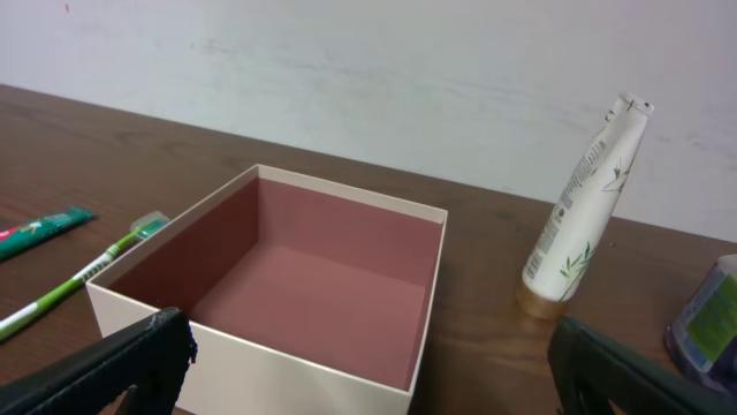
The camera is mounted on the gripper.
- fingertips → the bottle at <559, 259>: 11 in
